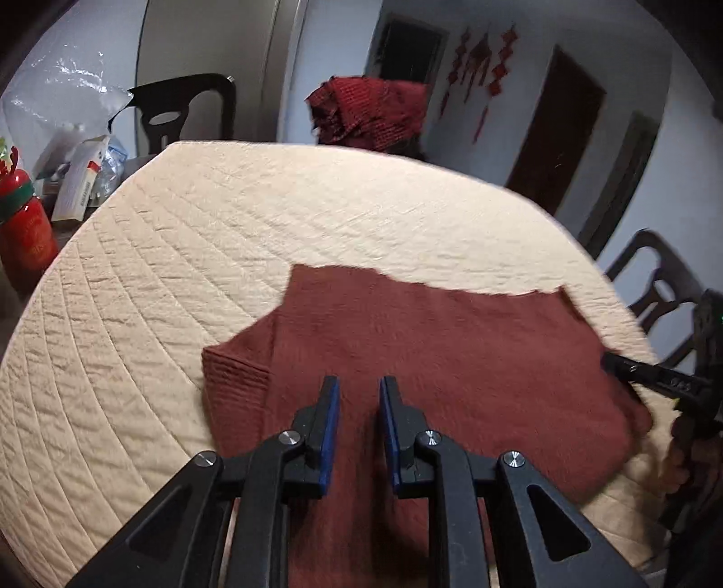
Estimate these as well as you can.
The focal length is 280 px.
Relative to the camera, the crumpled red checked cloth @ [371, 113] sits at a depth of 87.6 centimeters.
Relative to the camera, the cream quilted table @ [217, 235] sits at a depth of 23.5 centimeters.
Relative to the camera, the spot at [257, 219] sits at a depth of 26.7 centimeters.
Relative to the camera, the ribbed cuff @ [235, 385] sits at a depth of 13.0 centimeters.
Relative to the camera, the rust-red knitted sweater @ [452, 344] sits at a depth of 18.0 centimeters.
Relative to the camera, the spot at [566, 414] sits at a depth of 14.7 centimeters.
